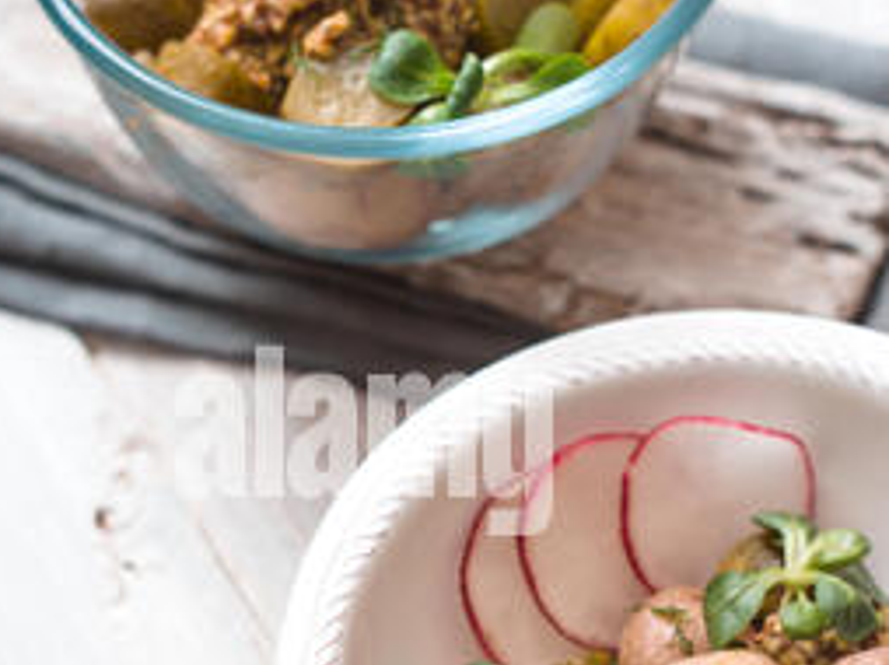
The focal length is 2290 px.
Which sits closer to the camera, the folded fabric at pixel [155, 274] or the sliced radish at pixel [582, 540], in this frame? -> sliced radish
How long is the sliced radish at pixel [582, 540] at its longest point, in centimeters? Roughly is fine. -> 4
